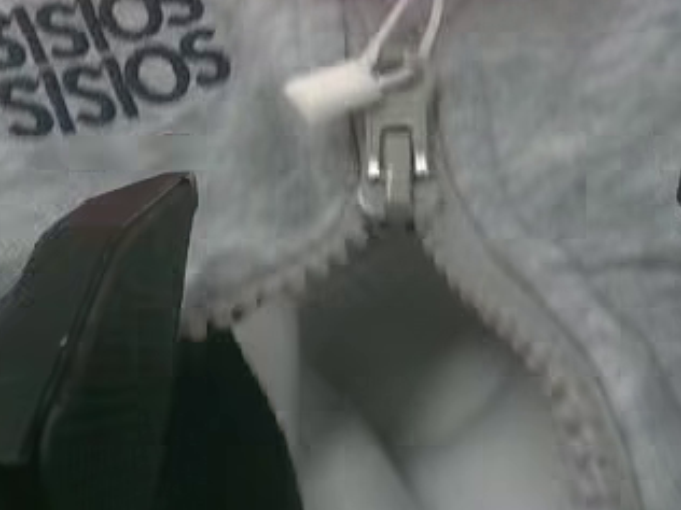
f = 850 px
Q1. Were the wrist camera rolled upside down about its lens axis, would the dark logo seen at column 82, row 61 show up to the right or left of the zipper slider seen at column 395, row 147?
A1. Right

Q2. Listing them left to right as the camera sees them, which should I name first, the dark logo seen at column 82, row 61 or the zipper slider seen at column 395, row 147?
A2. The dark logo

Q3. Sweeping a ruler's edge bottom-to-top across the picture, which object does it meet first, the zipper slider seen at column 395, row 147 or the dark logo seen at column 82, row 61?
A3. The zipper slider

